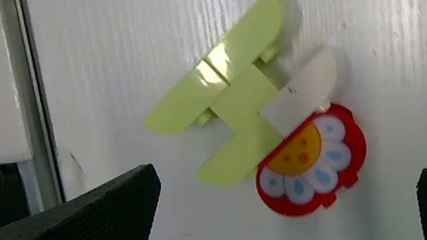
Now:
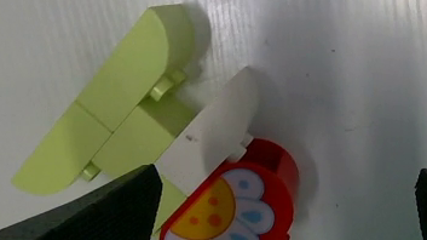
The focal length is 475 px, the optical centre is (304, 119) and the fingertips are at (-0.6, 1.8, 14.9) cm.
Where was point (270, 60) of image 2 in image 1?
[346, 41]
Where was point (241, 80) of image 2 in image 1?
[326, 53]
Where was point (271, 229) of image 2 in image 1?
[348, 167]
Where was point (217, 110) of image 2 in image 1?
[310, 72]
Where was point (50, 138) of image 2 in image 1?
[178, 88]
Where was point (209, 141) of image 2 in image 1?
[305, 93]
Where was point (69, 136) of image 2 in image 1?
[195, 85]
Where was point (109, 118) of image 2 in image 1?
[228, 72]
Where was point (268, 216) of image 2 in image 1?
[346, 155]
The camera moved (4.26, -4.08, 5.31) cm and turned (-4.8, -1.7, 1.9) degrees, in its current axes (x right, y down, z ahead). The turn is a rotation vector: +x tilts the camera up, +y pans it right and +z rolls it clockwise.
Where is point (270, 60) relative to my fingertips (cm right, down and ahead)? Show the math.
Match in image 1: (346, 41)
Lens distortion: small
Without the rotation = (346, 41) rotated by (4.8, 1.7, -1.9) degrees = (358, -2)
Shift in x = 358 - 270 = 88 px
Pixels from centre = 358 - 304 = 54 px
Depth = (focal length * move right - pixels from centre * move ahead) / shift = (475 * 4.26 - 54 * 5.31) / 88 = (2023.5 - 286.74) / 88 = 1736.76 / 88 = 19.7 cm
Right of the camera = (x - centre x) * depth / focal length = (270 - 304) * 19.7 / 475 = -1.4 cm
Down from the camera = (y - centre y) * depth / focal length = (60 - 119) * 19.7 / 475 = -2.4 cm
From the fingertips = (right, down, depth) - fingertips = (-1.4, -2.4, 19.7) - (-0.6, 1.8, 14.9) = (-0.8, -4.2, 4.8) cm
Between the fingers? no
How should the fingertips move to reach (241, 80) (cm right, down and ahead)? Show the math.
Match in image 1: (326, 53)
Lens distortion: small
Without the rotation = (326, 53) rotated by (4.8, 1.7, -1.9) degrees = (338, 11)
Shift in x = 338 - 241 = 97 px
Pixels from centre = 338 - 304 = 34 px
Depth = (focal length * move right - pixels from centre * move ahead) / shift = (475 * 4.26 - 34 * 5.31) / 97 = (2023.5 - 180.54) / 97 = 1842.96 / 97 = 19.0 cm
Right of the camera = (x - centre x) * depth / focal length = (241 - 304) * 19.0 / 475 = -2.5 cm
Down from the camera = (y - centre y) * depth / focal length = (80 - 119) * 19.0 / 475 = -1.6 cm
From the fingertips = (right, down, depth) - fingertips = (-2.5, -1.6, 19.0) - (-0.6, 1.8, 14.9) = (-1.9, -3.4, 4.1) cm
Between the fingers? no
